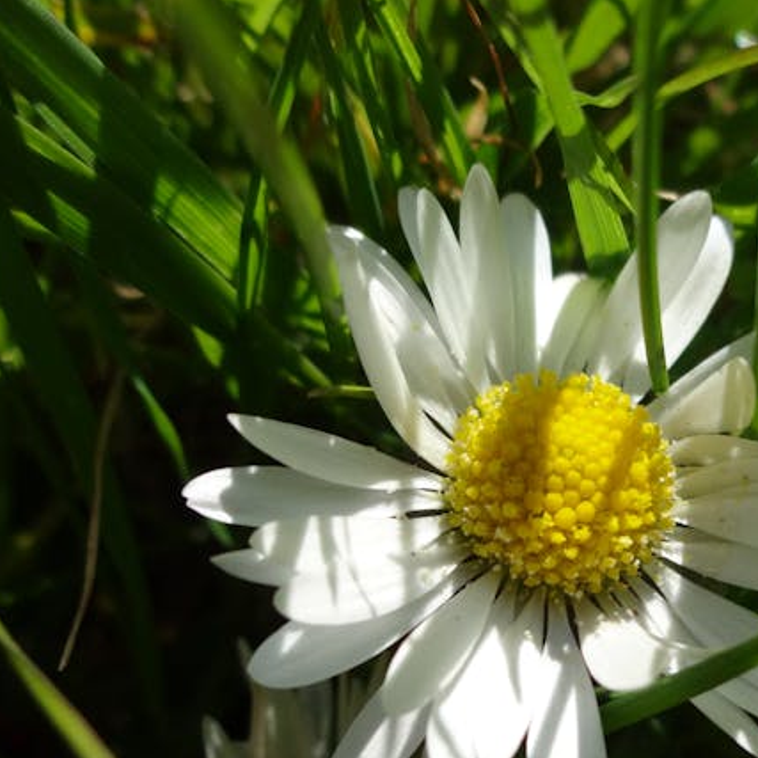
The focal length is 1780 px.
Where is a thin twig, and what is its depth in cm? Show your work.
Pixel: (93, 515)
Edges: (64, 668), (114, 373)
Span in pixels = √((114 − 64)² + (668 − 373)²) = 299 px
Physical span ≈ 1.1 cm
Distance = focal length × physical span ÷ span in pixels = 1780 × 1.1 ÷ 299 = 6.5 cm
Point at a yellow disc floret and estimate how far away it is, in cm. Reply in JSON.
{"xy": [560, 481], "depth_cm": 6.1}
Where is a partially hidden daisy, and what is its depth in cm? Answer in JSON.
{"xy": [536, 515], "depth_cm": 6.1}
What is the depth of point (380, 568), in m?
0.06
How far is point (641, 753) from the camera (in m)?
0.07
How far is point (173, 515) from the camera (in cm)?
8.1
